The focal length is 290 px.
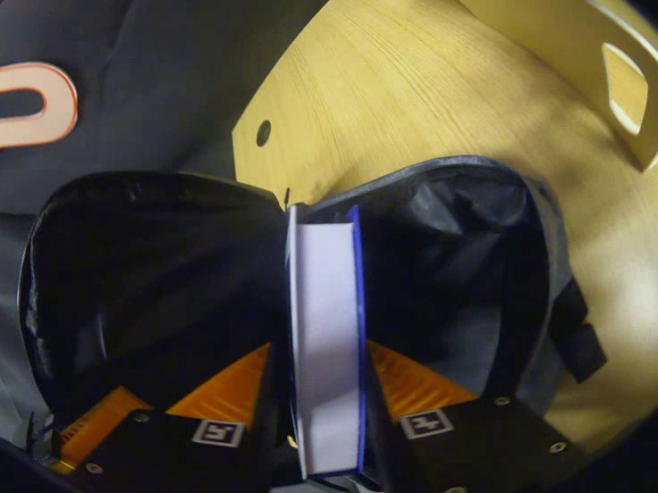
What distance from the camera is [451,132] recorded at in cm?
21.3

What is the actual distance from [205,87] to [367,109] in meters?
0.37

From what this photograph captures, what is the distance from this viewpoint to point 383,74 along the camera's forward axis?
0.860 ft

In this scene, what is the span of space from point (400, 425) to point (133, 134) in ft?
2.30

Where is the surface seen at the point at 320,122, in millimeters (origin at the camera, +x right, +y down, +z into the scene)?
(-8, -187, 352)

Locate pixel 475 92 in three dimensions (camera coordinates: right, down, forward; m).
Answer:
(0.129, -0.144, 0.188)

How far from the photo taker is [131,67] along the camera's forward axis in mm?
313

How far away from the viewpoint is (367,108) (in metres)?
0.28

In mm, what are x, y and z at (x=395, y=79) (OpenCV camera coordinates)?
(76, -197, 251)

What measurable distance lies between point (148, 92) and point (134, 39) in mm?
145

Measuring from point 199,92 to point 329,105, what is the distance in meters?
0.31

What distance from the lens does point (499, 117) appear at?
177 mm

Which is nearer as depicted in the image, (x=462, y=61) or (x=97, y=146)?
(x=462, y=61)

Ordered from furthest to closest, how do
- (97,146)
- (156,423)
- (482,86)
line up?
(97,146)
(482,86)
(156,423)

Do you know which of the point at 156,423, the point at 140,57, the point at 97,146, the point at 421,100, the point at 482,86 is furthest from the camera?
the point at 97,146

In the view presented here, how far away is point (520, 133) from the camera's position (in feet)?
0.54

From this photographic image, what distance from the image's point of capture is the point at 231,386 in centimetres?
10.2

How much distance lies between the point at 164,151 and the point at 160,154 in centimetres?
1.3

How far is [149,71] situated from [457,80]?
1.625ft

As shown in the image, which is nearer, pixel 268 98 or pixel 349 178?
pixel 349 178

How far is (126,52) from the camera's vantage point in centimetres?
27.4

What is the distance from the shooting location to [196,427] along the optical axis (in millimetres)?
63
